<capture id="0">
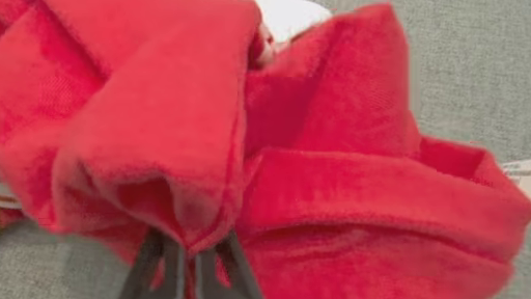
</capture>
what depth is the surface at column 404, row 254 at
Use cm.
It's roughly 11.3 cm from the lens.

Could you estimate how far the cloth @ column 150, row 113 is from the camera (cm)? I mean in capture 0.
Maybe 7.8 cm.

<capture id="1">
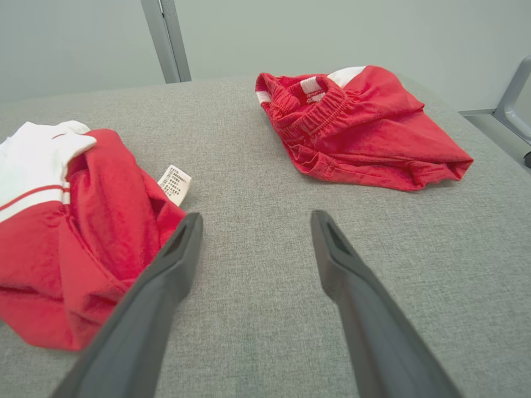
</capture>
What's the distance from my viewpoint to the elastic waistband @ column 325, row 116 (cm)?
Approximately 20.4 cm.

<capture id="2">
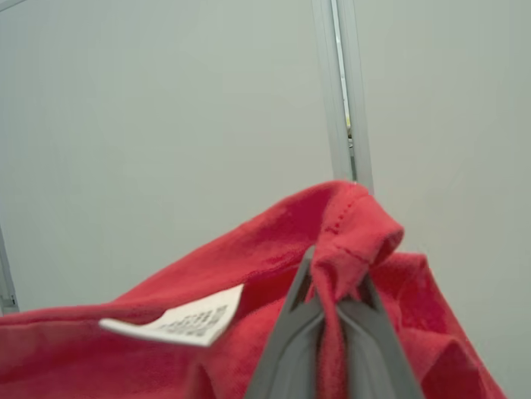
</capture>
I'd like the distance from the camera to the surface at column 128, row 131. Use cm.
It's about 88.5 cm away.

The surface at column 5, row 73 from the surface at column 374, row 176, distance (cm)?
I get 94.1 cm.

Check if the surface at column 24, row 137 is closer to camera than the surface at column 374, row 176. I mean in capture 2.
No

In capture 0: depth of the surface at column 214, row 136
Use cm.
It's 7.7 cm away.

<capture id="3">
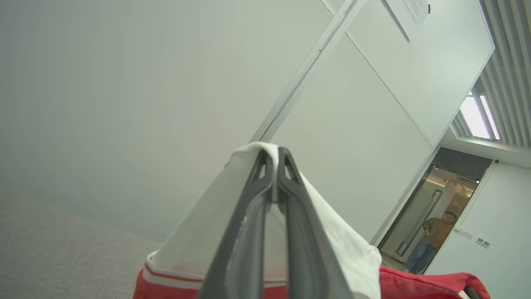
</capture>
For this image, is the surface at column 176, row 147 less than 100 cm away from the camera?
Yes

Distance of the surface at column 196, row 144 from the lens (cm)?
66.9 cm from the camera.

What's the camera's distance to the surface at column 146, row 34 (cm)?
Its depth is about 55.0 cm.

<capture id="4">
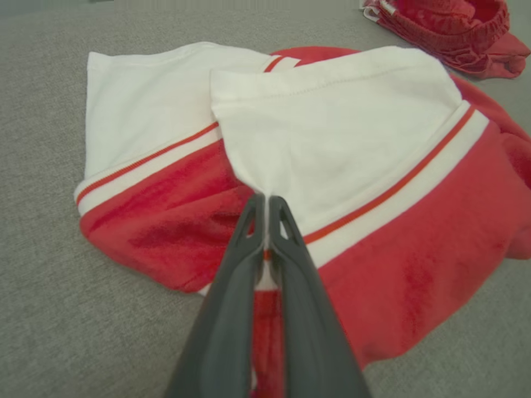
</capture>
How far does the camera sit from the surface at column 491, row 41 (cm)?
Looks like 24.7 cm.

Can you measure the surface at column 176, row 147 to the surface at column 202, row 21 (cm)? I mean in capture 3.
About 39.2 cm, straight-line.

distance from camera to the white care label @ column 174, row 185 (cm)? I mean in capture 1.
Around 20.3 cm.

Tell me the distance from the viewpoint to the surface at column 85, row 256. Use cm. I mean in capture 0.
Its depth is about 16.1 cm.

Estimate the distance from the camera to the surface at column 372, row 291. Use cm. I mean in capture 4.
About 10.6 cm from the camera.

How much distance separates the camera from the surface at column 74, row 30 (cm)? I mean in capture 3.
Approximately 48.8 cm.

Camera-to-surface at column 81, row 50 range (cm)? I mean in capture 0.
The surface at column 81, row 50 sits about 11.0 cm away.

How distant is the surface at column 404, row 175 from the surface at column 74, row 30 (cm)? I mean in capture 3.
That's roughly 134.9 cm.

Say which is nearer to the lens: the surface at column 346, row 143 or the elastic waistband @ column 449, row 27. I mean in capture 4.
The surface at column 346, row 143 is in front.

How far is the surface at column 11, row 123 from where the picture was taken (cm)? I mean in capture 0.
9.6 cm.

